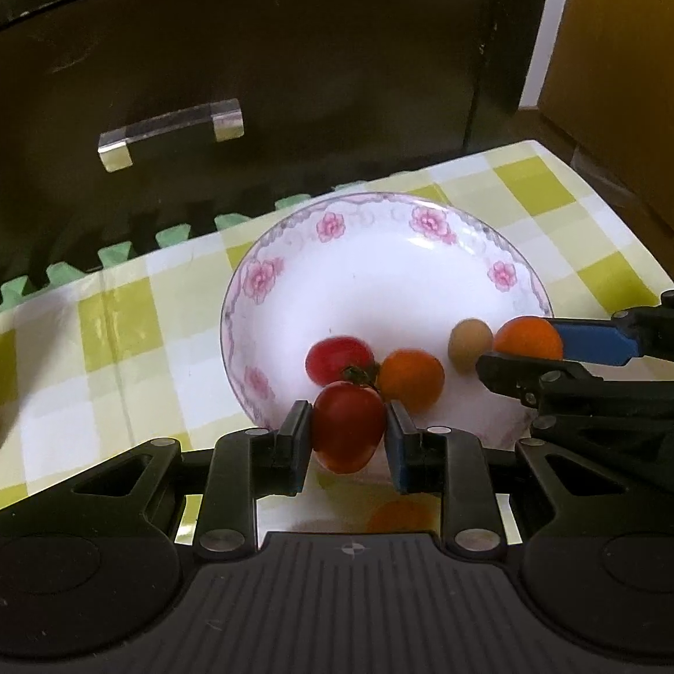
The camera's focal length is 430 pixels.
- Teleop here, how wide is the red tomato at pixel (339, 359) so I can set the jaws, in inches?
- 0.8 inches
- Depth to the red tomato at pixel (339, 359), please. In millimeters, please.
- 214 millimeters
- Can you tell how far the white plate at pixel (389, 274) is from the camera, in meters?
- 0.273 meters
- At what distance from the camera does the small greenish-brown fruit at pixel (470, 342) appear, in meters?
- 0.224 meters
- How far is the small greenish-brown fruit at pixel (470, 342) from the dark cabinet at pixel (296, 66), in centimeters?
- 19.6 centimeters
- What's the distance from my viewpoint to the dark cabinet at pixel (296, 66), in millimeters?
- 238 millimeters
